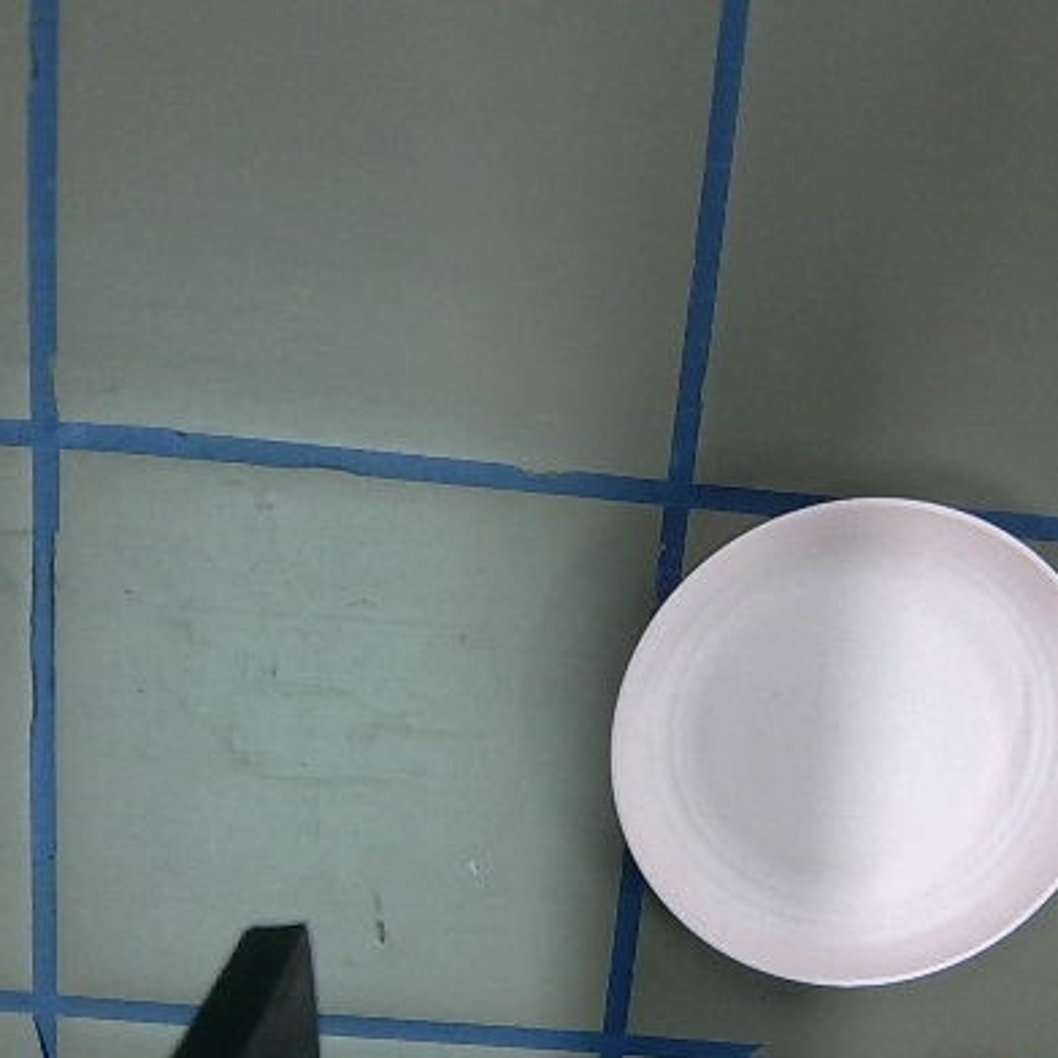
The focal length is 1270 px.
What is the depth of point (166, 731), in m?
0.506
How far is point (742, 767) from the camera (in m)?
0.515
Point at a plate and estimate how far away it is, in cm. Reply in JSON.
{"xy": [864, 731], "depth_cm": 51.5}
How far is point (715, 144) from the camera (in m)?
0.462
